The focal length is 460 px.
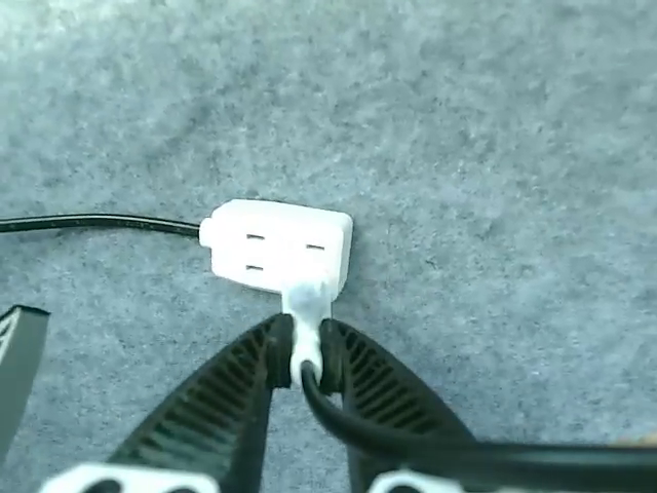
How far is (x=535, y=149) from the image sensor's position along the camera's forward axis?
160mm

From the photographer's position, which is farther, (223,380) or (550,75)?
(550,75)

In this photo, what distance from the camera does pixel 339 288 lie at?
0.539 feet

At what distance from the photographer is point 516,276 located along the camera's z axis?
17.7 centimetres

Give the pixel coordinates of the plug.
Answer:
(306, 309)

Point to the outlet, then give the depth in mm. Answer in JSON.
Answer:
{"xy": [278, 245], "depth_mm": 163}

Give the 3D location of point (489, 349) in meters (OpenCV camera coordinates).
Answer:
(0.061, 0.041, 0.188)

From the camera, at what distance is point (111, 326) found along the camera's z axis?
20.4 centimetres

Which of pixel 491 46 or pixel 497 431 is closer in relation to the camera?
pixel 491 46

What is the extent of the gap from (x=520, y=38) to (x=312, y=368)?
12.1 cm

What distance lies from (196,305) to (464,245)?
4.43 inches

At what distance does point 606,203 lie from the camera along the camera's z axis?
16.4 cm

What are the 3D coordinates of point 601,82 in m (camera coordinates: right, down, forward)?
(0.085, -0.054, 0.151)

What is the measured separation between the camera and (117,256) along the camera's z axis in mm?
191

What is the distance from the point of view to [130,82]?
0.17 m

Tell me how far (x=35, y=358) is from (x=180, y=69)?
10.5cm

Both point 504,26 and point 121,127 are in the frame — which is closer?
point 504,26

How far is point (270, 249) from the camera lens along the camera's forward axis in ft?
0.54
